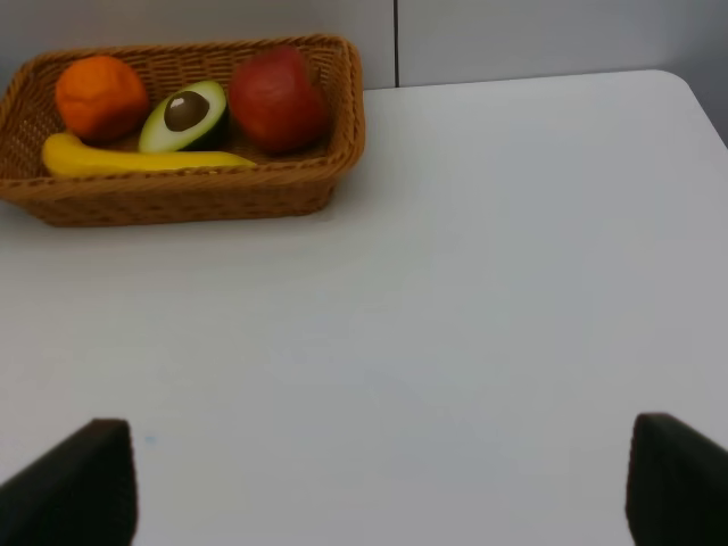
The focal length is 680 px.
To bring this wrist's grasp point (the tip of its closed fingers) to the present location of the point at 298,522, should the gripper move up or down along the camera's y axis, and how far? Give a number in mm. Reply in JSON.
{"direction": "down", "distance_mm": 102}

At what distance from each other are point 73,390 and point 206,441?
100 millimetres

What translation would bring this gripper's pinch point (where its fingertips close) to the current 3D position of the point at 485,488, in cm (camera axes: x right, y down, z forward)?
(6.3, 8.6, 26.2)

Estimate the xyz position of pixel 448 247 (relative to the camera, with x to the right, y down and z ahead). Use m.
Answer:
(0.065, -0.022, 0.514)

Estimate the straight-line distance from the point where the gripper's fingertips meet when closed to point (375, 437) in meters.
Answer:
0.294

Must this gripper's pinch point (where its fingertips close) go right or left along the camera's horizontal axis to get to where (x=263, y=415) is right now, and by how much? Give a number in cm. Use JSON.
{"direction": "left", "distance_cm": 6.5}

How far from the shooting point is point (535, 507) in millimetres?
373

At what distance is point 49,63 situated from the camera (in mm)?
606

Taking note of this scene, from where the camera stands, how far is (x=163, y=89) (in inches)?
24.52

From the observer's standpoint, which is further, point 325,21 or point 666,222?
point 325,21

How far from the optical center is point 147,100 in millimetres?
607

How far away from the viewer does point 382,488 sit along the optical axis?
385mm

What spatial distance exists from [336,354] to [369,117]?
0.273 m

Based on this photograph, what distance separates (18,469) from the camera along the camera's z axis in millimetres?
405

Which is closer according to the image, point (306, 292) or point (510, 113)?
point (306, 292)

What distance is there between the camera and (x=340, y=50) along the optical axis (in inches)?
23.74

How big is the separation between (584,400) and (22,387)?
354 millimetres

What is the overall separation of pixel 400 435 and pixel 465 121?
12.90 inches

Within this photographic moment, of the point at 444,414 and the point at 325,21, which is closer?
the point at 444,414

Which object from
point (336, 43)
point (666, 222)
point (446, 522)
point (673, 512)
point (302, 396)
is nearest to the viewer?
point (673, 512)

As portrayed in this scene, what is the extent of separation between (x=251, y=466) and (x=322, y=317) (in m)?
0.116

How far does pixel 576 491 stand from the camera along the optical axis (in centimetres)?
37.8

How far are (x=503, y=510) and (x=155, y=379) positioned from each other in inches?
9.03

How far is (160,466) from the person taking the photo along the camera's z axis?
1.316 ft

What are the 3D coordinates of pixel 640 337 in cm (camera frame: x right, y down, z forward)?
(18.0, 3.9, 44.7)

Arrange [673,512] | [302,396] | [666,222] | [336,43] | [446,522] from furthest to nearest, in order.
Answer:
[336,43] > [666,222] > [302,396] > [446,522] > [673,512]

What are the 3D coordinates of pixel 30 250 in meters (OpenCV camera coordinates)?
(-0.256, -0.020, 0.533)
